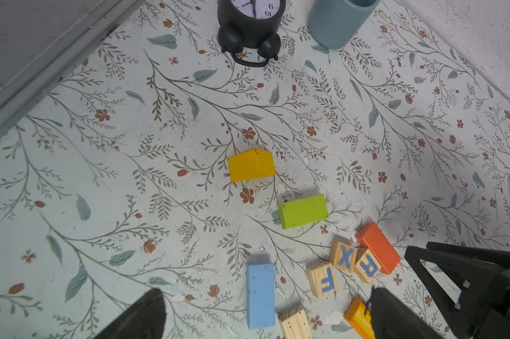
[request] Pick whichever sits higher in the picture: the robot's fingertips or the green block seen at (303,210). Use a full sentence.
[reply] In the picture, the green block seen at (303,210) appears higher than the robot's fingertips.
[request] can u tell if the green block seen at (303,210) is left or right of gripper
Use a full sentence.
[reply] To grasp the green block seen at (303,210), the jaws have to slide right.
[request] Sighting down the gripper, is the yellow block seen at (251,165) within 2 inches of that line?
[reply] yes
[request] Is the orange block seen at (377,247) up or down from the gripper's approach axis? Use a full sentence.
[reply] In the gripper frame, pointing straight at the orange block seen at (377,247) requires the gripper to move down.
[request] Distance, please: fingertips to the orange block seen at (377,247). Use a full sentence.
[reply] The orange block seen at (377,247) sits 9.6 inches from the gripper's fingertips.
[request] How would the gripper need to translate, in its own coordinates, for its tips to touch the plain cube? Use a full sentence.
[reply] To land the fingertips on the plain cube, translate the gripper 1.2 inches to the right, 6.3 inches down and 3.3 inches forward.
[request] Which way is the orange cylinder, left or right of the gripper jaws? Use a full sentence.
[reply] Relative to the gripper, the orange cylinder is on the right.
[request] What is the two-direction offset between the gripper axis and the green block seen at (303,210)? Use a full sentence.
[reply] Aligning the claw with the green block seen at (303,210) in the tool frame takes 1.7 inches to the right and 2.7 inches down.
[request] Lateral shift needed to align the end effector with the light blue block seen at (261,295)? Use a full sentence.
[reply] To line the gripper up with the light blue block seen at (261,295), it needs to move 0.3 inches to the left.
